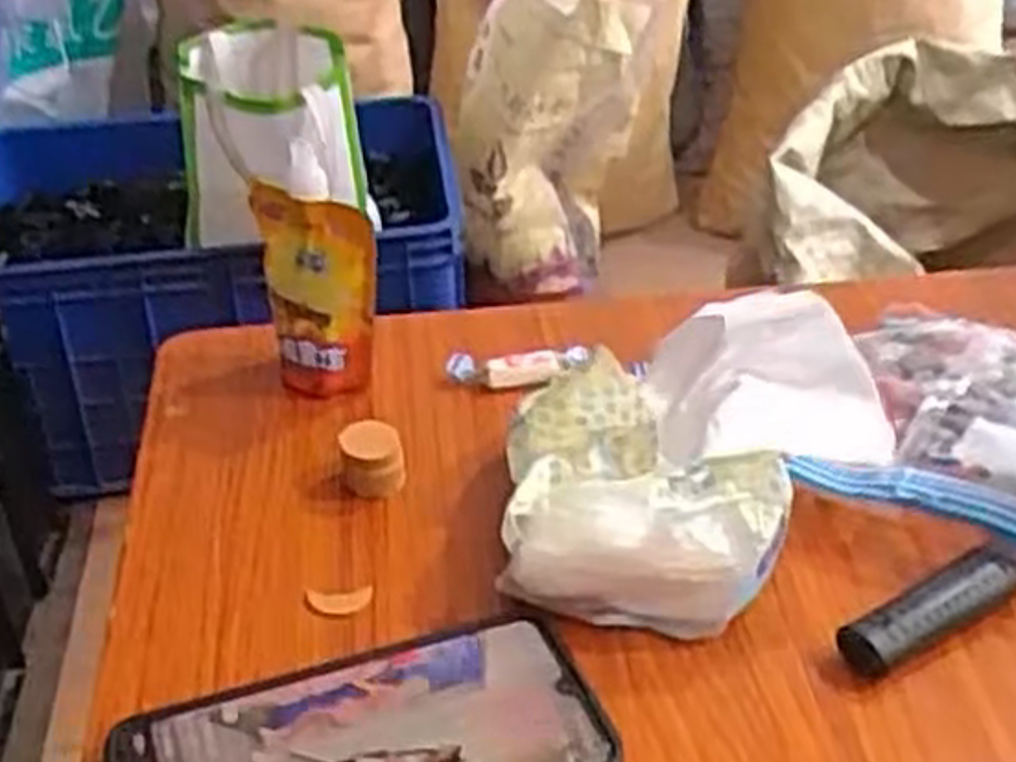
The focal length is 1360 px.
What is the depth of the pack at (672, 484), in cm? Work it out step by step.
Opposite edges: (505, 457), (894, 457)
True size ≈ 14.9 cm
Apparent size = 894 - 505 = 389 px
Depth = focal length * true size / apparent size = 1360 * 14.9 / 389 = 52.1 cm
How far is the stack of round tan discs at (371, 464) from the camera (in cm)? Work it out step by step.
Opposite edges: (371, 418), (371, 499)
True size ≈ 3.5 cm
Apparent size = 499 - 418 = 81 px
Depth = focal length * true size / apparent size = 1360 * 3.5 / 81 = 58.8 cm
